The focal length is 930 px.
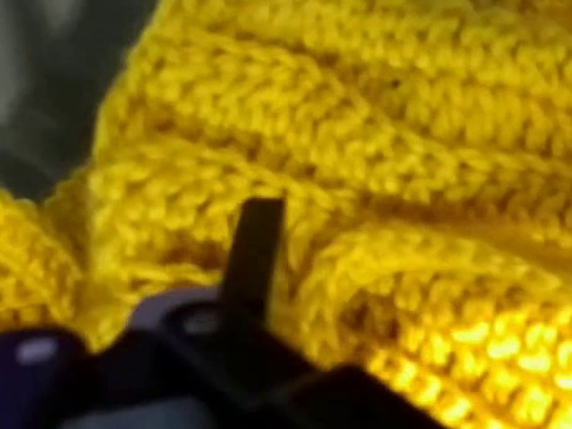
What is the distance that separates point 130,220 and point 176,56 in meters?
0.03

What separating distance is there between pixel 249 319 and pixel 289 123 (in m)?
0.06

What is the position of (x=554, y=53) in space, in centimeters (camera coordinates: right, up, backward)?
(4.9, 2.9, -16.5)

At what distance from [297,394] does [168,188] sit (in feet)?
0.29

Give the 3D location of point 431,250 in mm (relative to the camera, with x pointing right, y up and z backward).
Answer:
(26, -6, -165)

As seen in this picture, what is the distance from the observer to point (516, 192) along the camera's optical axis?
0.555ft

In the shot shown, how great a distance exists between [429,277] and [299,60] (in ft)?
0.15

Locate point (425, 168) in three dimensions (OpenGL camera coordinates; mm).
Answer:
(26, 9, -171)

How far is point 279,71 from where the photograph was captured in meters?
0.17

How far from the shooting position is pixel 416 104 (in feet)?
0.57

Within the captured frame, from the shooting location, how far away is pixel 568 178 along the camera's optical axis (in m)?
0.17

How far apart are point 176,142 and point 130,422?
0.07m

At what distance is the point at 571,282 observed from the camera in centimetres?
16.0

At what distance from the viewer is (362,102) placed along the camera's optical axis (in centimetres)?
17.3

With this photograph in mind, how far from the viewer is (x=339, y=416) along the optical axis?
0.303 feet

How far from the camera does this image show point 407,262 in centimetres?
16.6

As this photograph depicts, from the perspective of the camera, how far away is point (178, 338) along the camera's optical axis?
0.12 meters
